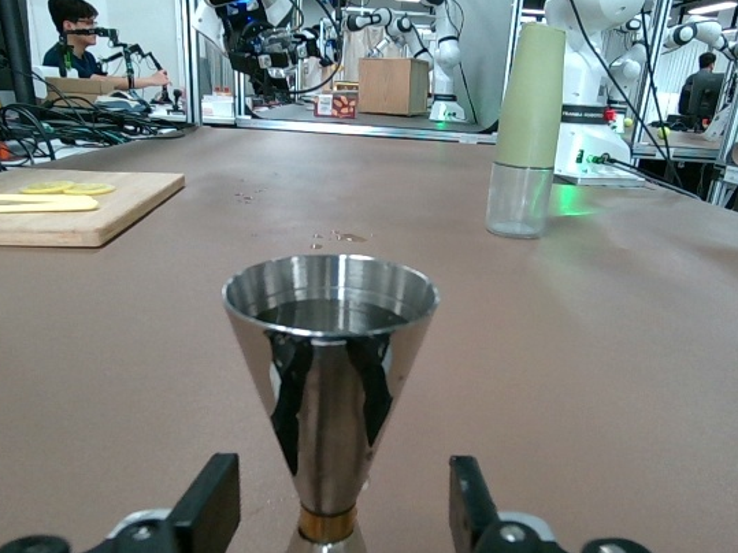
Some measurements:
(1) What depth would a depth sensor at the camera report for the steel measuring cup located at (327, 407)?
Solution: approximately 10.5 centimetres
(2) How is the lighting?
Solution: The scene is brightly and fairly evenly lit, with reflections on the shiny metal.
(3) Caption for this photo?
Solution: A robot gripper faces a shiny metal jigger on a brown table in a robotics lab.
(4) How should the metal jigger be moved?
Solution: Grip it gently and keep it upright, since it appears to hold liquid.
